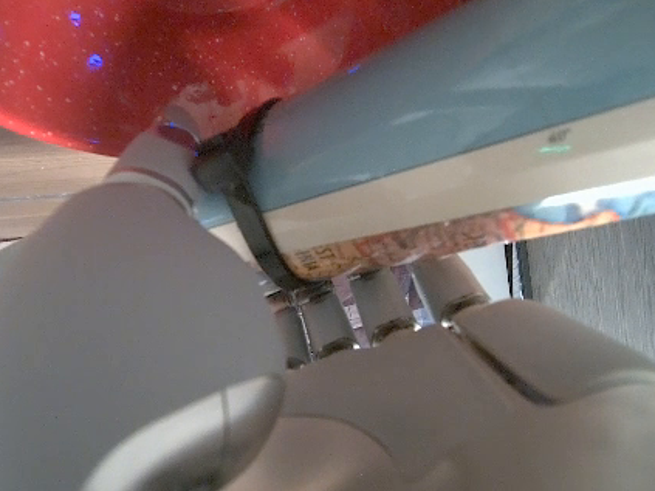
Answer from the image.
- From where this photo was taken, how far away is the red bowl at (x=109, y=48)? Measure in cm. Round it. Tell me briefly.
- The red bowl at (x=109, y=48) sits about 14 centimetres away.
